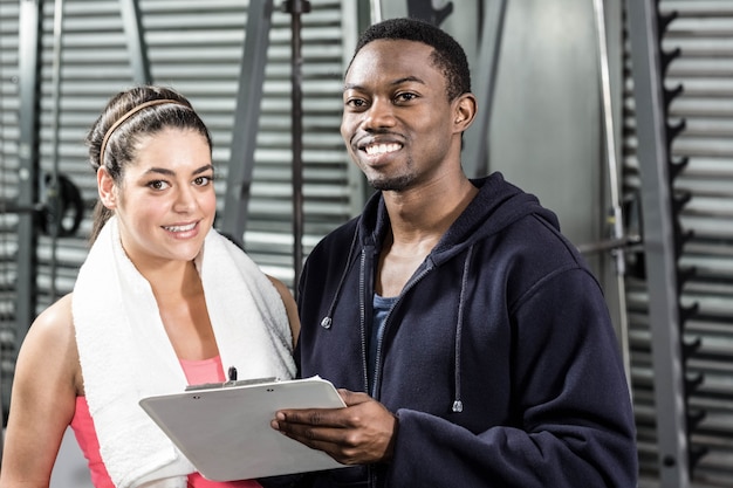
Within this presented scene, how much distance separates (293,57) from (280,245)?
1333 millimetres

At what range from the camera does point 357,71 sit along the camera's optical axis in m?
1.89

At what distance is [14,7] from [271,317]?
8.55 ft

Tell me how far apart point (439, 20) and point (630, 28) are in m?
0.61

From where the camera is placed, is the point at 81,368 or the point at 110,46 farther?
the point at 110,46

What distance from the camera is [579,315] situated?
67.2 inches

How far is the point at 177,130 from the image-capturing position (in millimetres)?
2037

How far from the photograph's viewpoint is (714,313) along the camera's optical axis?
4.35m

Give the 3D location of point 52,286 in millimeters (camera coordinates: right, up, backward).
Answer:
(-1152, -155, -4383)

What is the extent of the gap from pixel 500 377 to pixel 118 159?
763mm

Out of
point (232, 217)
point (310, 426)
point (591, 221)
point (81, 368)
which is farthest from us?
point (591, 221)

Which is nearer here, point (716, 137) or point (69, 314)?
point (69, 314)

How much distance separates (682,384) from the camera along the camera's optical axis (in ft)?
12.5

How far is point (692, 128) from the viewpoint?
4.33m

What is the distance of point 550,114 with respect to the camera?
4.46 m

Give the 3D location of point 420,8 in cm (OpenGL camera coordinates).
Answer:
(16, 70, -354)

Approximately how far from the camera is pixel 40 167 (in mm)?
4500

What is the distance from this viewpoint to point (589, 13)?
446 centimetres

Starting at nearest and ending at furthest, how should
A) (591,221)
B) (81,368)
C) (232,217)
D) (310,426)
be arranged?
1. (310,426)
2. (81,368)
3. (232,217)
4. (591,221)

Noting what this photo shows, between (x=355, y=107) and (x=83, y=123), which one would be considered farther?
(x=83, y=123)

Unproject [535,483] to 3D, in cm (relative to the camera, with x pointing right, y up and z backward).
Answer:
(24, -34, -170)

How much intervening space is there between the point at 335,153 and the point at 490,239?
8.71ft

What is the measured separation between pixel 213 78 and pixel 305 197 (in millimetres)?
624
